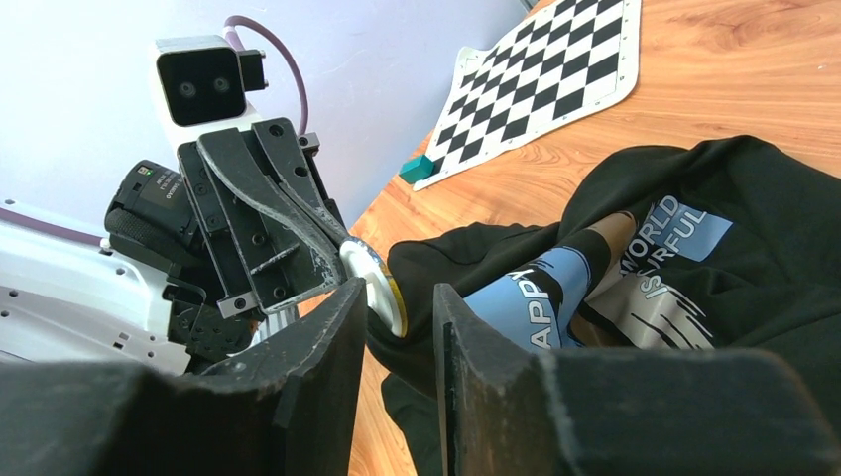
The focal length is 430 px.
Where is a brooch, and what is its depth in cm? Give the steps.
Position in the image: (375, 282)
Endpoints: (347, 237), (406, 331)
Span in pixels = √((406 - 347)² + (331 - 237)²) = 111 px
Physical span ≈ 4.2 cm
Distance from the camera = focal length · physical span / span in pixels = 430 · 4.2 / 111 = 16.3 cm
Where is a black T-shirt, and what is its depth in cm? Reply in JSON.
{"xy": [754, 228], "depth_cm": 24.4}
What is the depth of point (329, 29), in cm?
68.8
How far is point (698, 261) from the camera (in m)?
0.26
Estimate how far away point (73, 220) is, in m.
0.33
